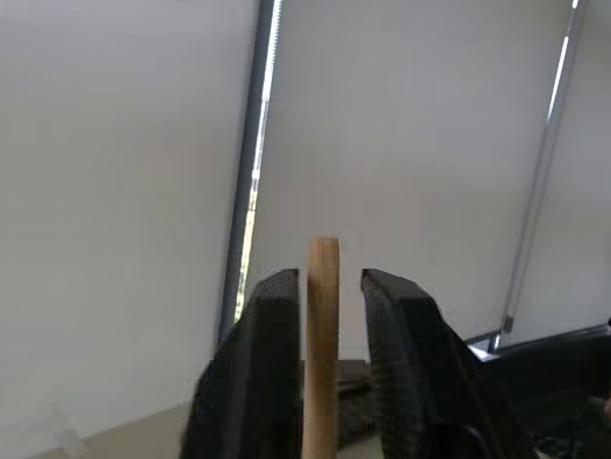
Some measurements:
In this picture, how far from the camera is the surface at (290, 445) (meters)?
0.061 m
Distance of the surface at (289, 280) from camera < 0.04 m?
no
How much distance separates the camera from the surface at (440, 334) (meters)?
0.070 m
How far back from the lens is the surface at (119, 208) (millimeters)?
690 mm
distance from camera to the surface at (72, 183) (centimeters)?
63.5 cm
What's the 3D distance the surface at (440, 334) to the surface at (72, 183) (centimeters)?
66.8 cm
